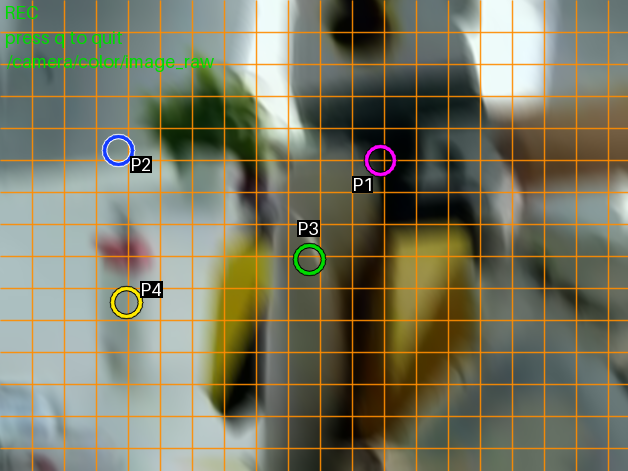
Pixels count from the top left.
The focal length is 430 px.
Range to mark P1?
About 0.16 meters.
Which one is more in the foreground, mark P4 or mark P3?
Mark P3.
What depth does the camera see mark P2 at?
About 2.70 meters.
